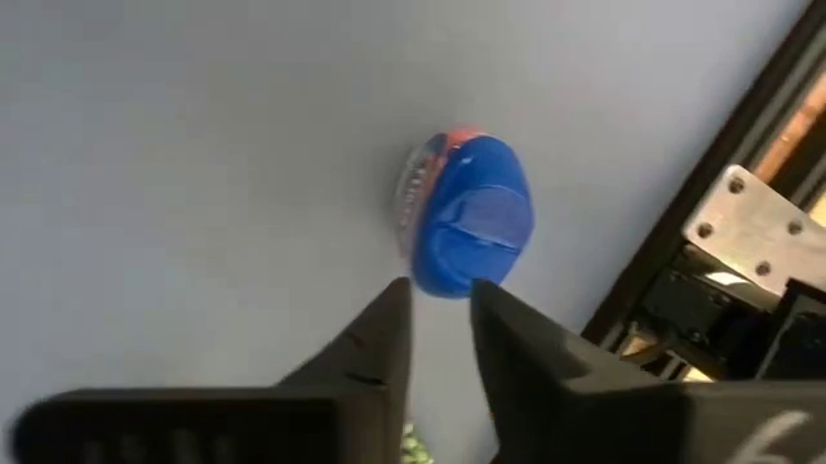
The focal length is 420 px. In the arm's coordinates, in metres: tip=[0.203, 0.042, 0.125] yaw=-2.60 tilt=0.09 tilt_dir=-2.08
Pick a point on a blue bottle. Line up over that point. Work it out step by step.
Blue bottle: at (467, 215)
Spot straight below the gripper: (431, 246)
Offset right in the image ≈ 0.013 m
Offset up in the image ≈ 0.011 m
Image right, in the arm's axes = (cos(yaw), sin(yaw)) = (cos(-2.60), sin(-2.60)) = (-0.857, -0.516)
Image up, in the arm's axes = (-sin(yaw), cos(yaw)) = (0.516, -0.857)
Move = offset right × image right + offset up × image up = 0.013 × (-0.857, -0.516) + 0.011 × (0.516, -0.857) = (-0.005, -0.016) m
Target = tip + move = (0.203, 0.042) + (-0.005, -0.016) = (0.198, 0.026) m
Length of the move = √((-0.005)² + (-0.016)²) = 0.017 m
Already lined up (within 0.02 m)? 0.017 < 0.02, so yes
